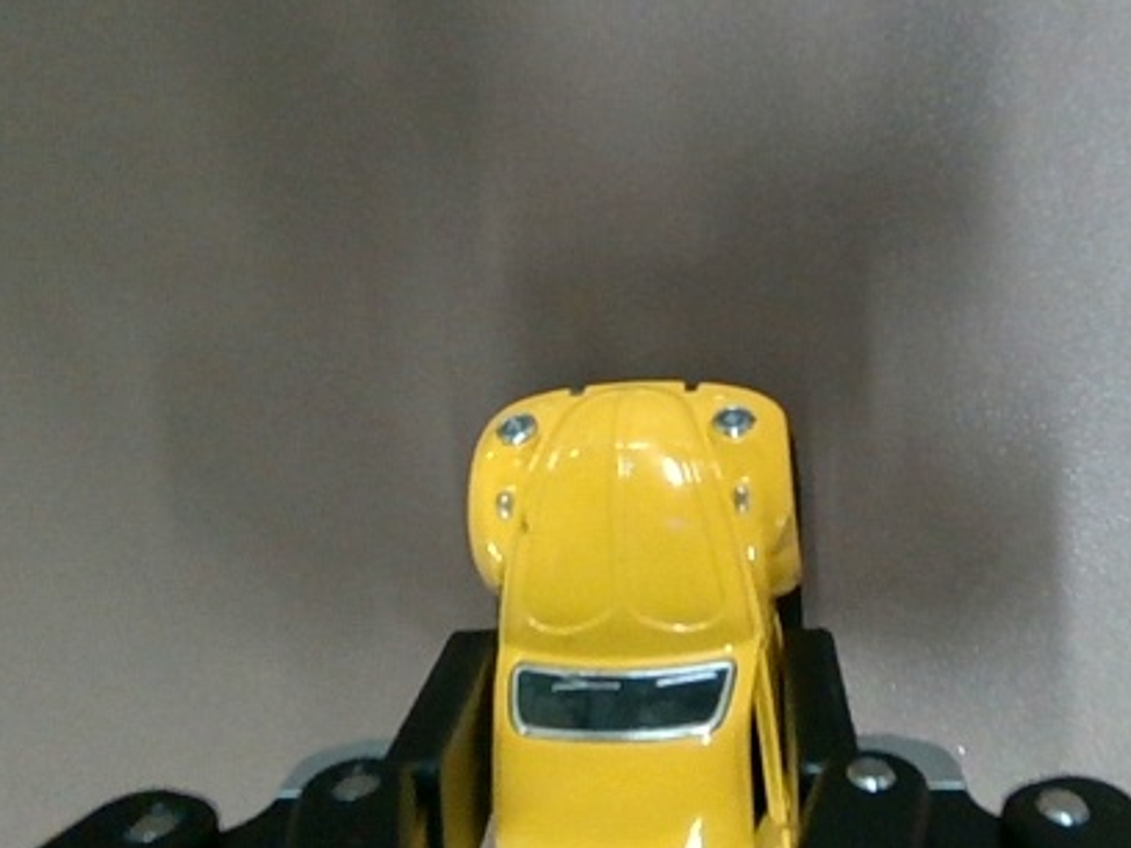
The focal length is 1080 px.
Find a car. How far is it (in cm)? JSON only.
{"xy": [630, 505], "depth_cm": 14.1}
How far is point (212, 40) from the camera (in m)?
0.164
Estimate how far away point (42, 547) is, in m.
0.172
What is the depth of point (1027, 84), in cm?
15.3
